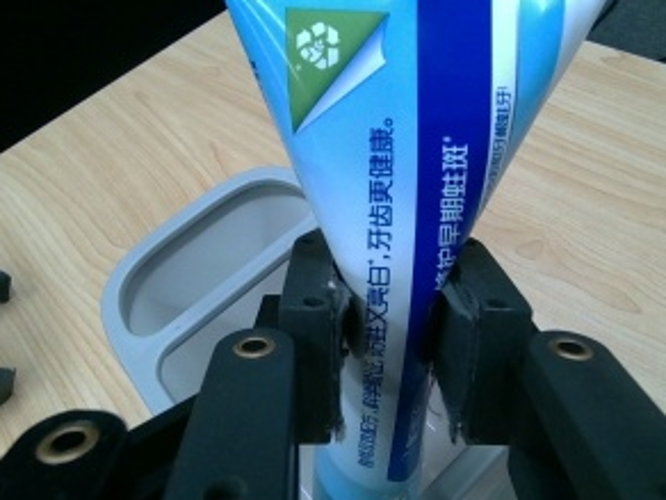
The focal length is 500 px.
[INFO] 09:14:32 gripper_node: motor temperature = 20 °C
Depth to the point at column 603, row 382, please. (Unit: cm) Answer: 6.6 centimeters
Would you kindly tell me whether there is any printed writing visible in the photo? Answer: Yes, there is printed Chinese writing visible.
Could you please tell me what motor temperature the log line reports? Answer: The log line reports a motor temperature of 20 °C.
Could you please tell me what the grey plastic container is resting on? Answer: A light wooden surface.
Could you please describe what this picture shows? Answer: A black robotic gripper holds a blue and white tube with Chinese text above a grey plastic container on a light wood-grain surface.
